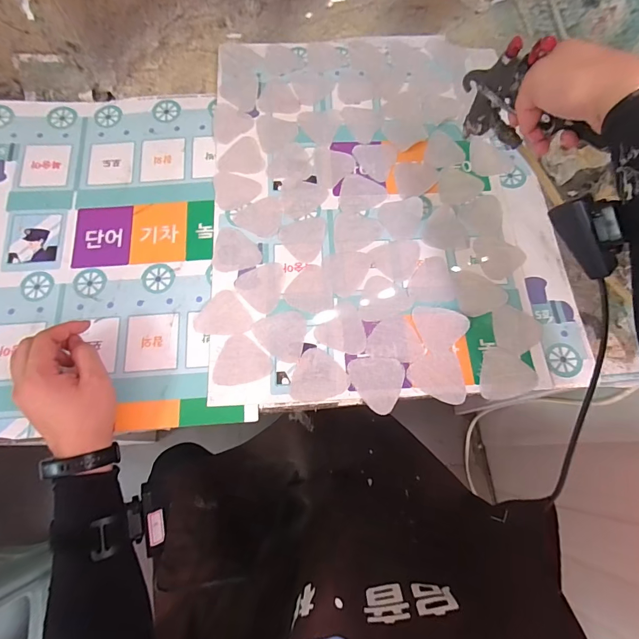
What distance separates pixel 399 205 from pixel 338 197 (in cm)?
8.0

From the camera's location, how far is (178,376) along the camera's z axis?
433 millimetres

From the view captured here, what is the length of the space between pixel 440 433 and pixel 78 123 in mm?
1056

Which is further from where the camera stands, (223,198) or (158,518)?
(223,198)

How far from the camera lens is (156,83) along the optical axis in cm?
55.2

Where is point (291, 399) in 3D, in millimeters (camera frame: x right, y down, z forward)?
(-32, 89, 423)

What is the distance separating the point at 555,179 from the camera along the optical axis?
1.644 ft

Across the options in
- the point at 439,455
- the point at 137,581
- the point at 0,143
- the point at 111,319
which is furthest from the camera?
the point at 439,455

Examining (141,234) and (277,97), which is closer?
(141,234)

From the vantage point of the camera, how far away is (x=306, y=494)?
2.002 ft

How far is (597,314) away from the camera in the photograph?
45.3 centimetres

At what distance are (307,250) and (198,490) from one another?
0.47m

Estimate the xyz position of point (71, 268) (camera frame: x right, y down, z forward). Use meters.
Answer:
(-0.314, -0.064, 0.483)

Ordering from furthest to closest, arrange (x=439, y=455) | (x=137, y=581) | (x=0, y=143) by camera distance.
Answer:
(x=439, y=455), (x=0, y=143), (x=137, y=581)

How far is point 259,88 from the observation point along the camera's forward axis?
0.54 meters

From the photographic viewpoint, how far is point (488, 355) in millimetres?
437

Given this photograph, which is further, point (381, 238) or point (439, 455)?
point (439, 455)

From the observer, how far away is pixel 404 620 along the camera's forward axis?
0.30m

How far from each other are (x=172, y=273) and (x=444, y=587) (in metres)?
0.43

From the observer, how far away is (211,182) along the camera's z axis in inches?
19.91

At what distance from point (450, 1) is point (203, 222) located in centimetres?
54.4

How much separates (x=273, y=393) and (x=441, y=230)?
29.1 cm

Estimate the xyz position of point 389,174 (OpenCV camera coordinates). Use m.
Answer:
(0.094, -0.194, 0.511)
